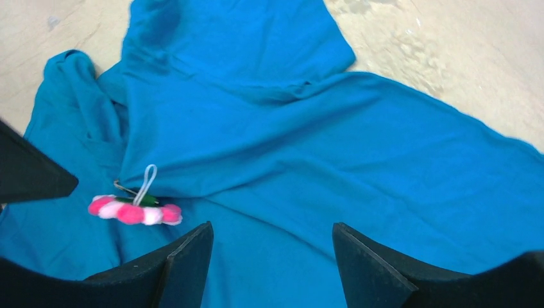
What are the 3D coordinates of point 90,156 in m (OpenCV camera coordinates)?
(-0.197, -0.001, 0.290)

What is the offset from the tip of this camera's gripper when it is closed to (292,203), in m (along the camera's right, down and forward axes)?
(0.016, 0.006, 0.109)

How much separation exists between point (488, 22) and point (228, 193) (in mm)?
289

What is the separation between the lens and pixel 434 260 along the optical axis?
0.233 meters

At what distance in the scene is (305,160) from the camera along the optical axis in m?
0.258

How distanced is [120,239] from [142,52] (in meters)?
0.192

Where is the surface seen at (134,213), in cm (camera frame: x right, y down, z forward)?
(-10.7, 4.2, 20.7)

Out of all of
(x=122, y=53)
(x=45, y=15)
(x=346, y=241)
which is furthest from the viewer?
(x=45, y=15)

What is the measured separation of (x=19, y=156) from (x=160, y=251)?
10.8 centimetres

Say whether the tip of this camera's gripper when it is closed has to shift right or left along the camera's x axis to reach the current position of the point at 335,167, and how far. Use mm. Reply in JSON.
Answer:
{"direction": "right", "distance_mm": 56}

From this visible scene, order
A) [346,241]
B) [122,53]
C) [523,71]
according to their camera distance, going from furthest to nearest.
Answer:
[122,53]
[523,71]
[346,241]

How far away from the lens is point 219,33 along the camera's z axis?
287 mm

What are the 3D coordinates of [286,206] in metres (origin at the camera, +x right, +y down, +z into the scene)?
(0.009, 0.045, 0.255)

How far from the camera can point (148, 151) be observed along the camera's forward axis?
27.7cm

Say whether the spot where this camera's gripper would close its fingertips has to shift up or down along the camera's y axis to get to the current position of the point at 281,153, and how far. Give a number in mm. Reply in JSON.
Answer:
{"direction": "up", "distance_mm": 40}

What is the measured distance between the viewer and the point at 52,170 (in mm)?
155

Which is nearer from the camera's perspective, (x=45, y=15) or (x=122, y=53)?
(x=122, y=53)

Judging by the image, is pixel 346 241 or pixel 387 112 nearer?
pixel 346 241

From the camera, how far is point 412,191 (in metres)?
0.242

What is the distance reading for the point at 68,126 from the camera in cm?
29.4

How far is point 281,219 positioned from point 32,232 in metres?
0.263

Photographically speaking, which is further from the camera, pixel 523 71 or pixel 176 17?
pixel 176 17

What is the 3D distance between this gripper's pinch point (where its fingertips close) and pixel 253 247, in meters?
0.121

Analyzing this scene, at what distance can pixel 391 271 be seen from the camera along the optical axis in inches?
3.00

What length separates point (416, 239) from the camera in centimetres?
23.6

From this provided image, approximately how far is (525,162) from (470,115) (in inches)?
2.27

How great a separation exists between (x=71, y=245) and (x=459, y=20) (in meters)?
0.437
